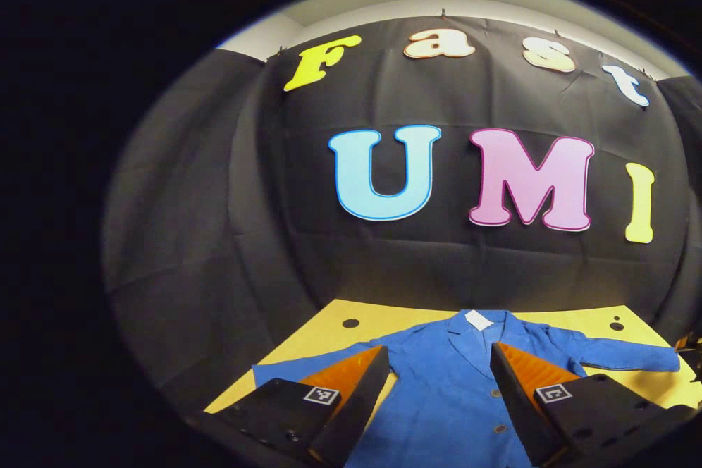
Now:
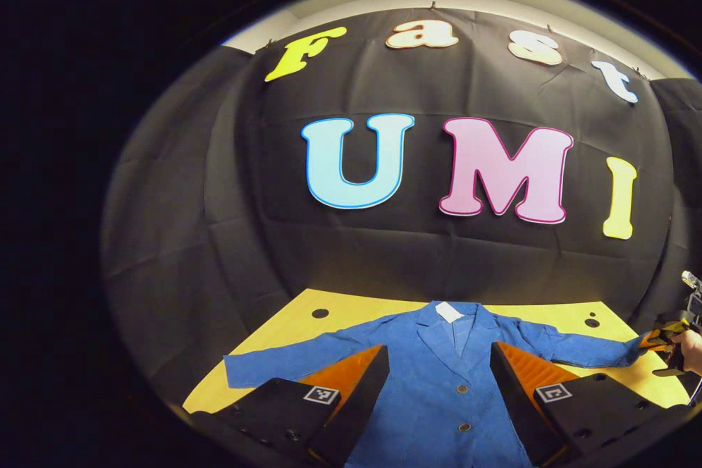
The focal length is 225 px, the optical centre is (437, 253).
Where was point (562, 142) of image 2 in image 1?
[584, 151]
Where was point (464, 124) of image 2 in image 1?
[491, 135]
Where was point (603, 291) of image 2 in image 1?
[626, 295]
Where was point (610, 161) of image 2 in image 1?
[629, 166]
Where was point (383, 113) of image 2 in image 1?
[409, 124]
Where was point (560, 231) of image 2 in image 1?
[585, 238]
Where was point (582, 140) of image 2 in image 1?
[602, 147]
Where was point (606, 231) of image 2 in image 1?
[628, 236]
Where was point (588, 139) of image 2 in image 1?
[607, 146]
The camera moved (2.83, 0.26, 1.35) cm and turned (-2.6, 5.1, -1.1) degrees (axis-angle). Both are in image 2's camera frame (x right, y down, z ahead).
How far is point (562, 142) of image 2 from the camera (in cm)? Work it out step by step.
In image 1: (584, 151)
Lens distortion: too large to triangulate
Estimated depth ≈ 44.4 cm
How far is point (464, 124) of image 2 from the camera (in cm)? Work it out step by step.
In image 1: (491, 135)
Lens distortion: too large to triangulate
Estimated depth ≈ 43.7 cm
